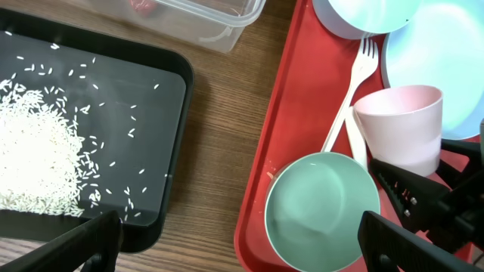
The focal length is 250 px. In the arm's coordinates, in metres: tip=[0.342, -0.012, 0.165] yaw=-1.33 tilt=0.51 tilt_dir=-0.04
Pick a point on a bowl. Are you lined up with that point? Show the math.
Bowl: at (323, 192)
Where the gripper would land: (216, 172)
Error right in the image ≈ 0.121 m
Error up in the image ≈ -0.022 m
Image right, in the arm's axes = (cos(yaw), sin(yaw)) = (cos(-1.33), sin(-1.33)) = (0.238, -0.971)
Image up, in the arm's axes = (-sin(yaw), cos(yaw)) = (0.971, 0.238)
Move = error right × image right + error up × image up = 0.121 × (0.238, -0.971) + (-0.022) × (0.971, 0.238) = (0.007, -0.123) m
Target = tip + move = (0.342, -0.012) + (0.007, -0.123) = (0.349, -0.135) m
Length of the move = √(0.007² + (-0.123)²) = 0.123 m
Lined up (within 0.02 m)? 0.123 ≥ 0.02, so no
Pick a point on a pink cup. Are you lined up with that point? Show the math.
Pink cup: at (404, 151)
Where the gripper would land: (216, 172)
Error right in the image ≈ 0.177 m
Error up in the image ≈ 0.026 m
Image right, in the arm's axes = (cos(yaw), sin(yaw)) = (cos(-1.33), sin(-1.33)) = (0.238, -0.971)
Image up, in the arm's axes = (-sin(yaw), cos(yaw)) = (0.971, 0.238)
Move = error right × image right + error up × image up = 0.177 × (0.238, -0.971) + 0.026 × (0.971, 0.238) = (0.067, -0.166) m
Target = tip + move = (0.342, -0.012) + (0.067, -0.166) = (0.409, -0.178) m
Length of the move = √(0.067² + (-0.166)²) = 0.179 m
Lined up (within 0.02 m)? 0.179 ≥ 0.02, so no
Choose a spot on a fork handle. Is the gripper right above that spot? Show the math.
Fork handle: at (338, 121)
Where the gripper would land: (216, 172)
Error right in the image ≈ 0.140 m
Error up in the image ≈ 0.060 m
Image right, in the arm's axes = (cos(yaw), sin(yaw)) = (cos(-1.33), sin(-1.33)) = (0.238, -0.971)
Image up, in the arm's axes = (-sin(yaw), cos(yaw)) = (0.971, 0.238)
Move = error right × image right + error up × image up = 0.140 × (0.238, -0.971) + 0.060 × (0.971, 0.238) = (0.092, -0.122) m
Target = tip + move = (0.342, -0.012) + (0.092, -0.122) = (0.434, -0.134) m
Length of the move = √(0.092² + (-0.122)²) = 0.153 m
Lined up (within 0.02 m)? 0.153 ≥ 0.02, so no
